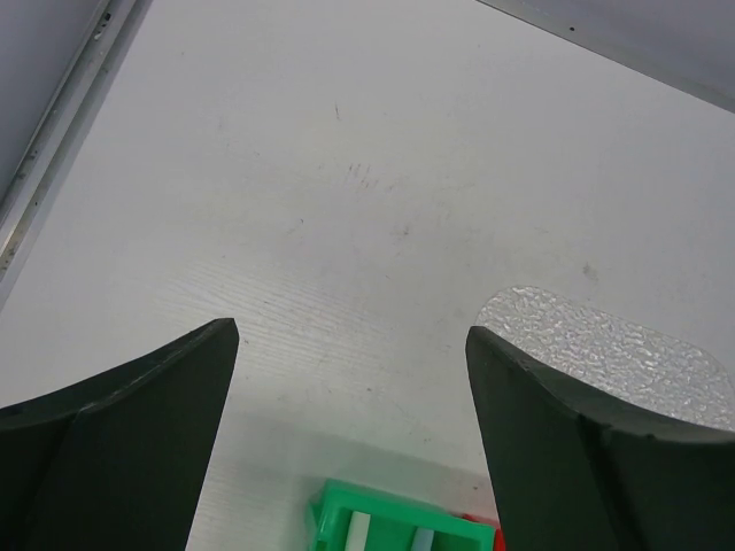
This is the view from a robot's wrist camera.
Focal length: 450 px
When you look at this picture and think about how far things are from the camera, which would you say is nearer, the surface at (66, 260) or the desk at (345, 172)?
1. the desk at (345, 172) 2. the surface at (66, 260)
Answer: 2
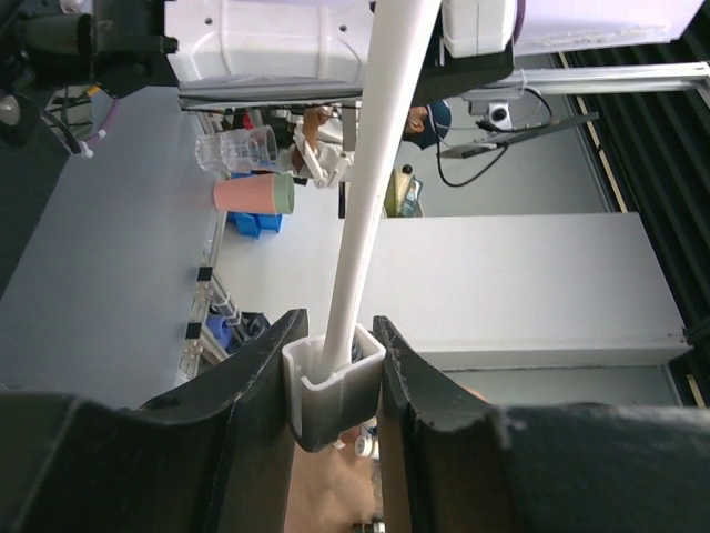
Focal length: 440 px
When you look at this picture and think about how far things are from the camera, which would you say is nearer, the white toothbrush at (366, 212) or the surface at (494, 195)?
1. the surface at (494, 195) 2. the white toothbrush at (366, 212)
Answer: 2
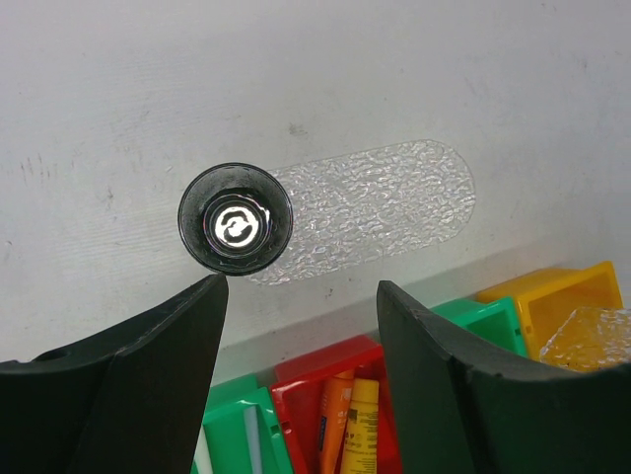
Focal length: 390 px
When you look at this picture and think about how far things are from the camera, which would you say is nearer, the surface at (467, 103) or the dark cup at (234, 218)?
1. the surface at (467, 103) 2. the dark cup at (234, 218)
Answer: 2
